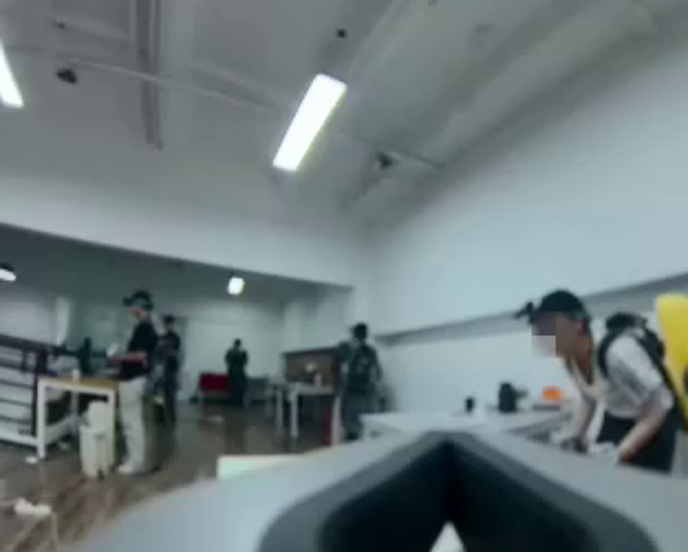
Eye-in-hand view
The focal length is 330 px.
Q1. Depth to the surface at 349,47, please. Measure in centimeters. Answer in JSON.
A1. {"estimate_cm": 242.5}

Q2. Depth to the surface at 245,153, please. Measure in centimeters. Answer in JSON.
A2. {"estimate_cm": 400.9}

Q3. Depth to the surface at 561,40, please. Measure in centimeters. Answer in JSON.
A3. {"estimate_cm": 168.2}

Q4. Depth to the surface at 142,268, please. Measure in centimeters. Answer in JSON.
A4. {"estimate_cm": 722.1}

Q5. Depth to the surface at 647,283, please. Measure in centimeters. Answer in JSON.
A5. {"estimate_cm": 134.0}

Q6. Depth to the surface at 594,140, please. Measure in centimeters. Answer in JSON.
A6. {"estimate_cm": 170.7}

